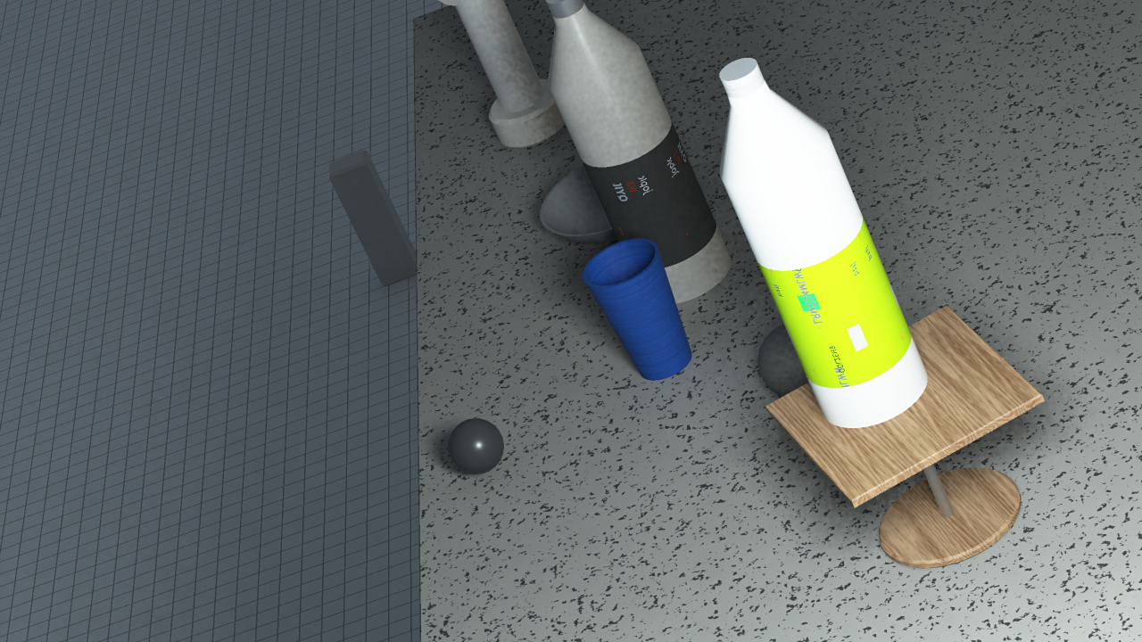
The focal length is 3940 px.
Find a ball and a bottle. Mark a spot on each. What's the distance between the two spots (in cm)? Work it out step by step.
Ball: pixel (475, 446), depth: about 342.9 cm
Bottle: pixel (633, 148), depth: about 348.3 cm
Offset in the image plane: about 29.5 cm
Depth offset = 348.3 - 342.9 = 5.4 cm
Straight-line distance = sqrt(offset in the image plane^2 + depth offset^2) = sqrt(29.5^2 + 5.4^2) = 30.0 cm
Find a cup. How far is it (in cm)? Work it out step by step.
Pixel: (640, 306)
Opposite edges: (610, 246), (683, 368)
Apparent span = sqrt((683 - 610)^2 + (368 - 246)^2) = 142 px
True span: about 12.5 cm
Distance = focal length * true span / apparent span = 3940 * 12.5 / 142 = 346.8 cm
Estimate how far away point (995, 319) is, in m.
3.353
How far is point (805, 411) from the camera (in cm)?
311.7
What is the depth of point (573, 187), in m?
3.768
